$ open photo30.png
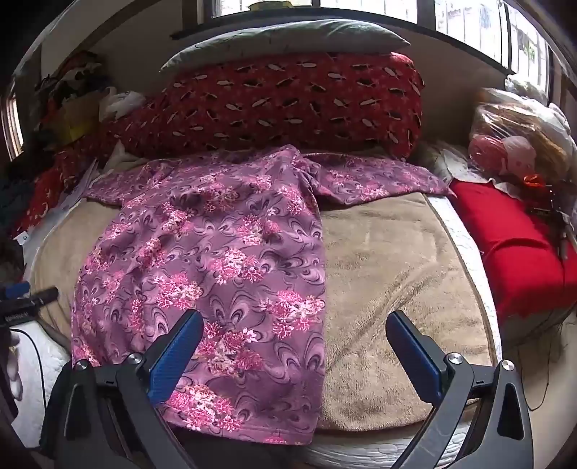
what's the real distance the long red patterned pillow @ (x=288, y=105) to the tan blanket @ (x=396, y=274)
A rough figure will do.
about 50 centimetres
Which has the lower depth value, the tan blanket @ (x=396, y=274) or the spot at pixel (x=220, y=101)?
the tan blanket @ (x=396, y=274)
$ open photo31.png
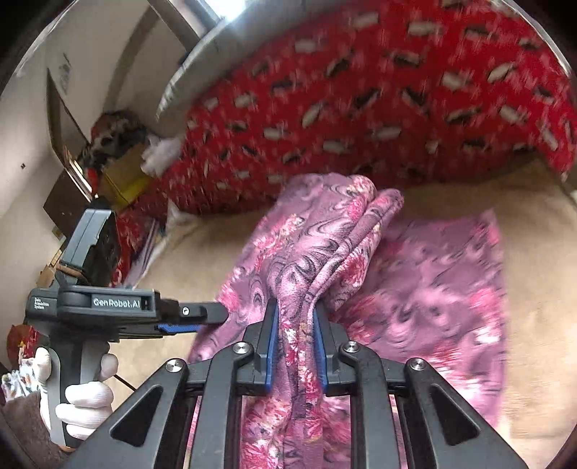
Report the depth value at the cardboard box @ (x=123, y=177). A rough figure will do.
about 73 centimetres
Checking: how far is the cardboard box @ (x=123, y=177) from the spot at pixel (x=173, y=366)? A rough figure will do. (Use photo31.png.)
about 103 centimetres
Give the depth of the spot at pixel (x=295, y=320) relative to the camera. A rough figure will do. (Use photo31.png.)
about 11 centimetres
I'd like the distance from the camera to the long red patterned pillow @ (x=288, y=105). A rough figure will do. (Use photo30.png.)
about 50 centimetres
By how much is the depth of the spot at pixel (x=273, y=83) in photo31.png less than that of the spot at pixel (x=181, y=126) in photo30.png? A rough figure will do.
28 centimetres
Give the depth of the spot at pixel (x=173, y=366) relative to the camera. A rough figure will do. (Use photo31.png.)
about 6 centimetres
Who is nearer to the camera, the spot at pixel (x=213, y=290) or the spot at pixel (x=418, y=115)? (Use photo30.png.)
the spot at pixel (x=213, y=290)
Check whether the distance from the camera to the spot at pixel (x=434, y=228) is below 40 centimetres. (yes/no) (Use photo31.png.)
yes
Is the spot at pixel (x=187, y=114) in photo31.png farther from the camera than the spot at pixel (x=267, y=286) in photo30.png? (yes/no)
yes
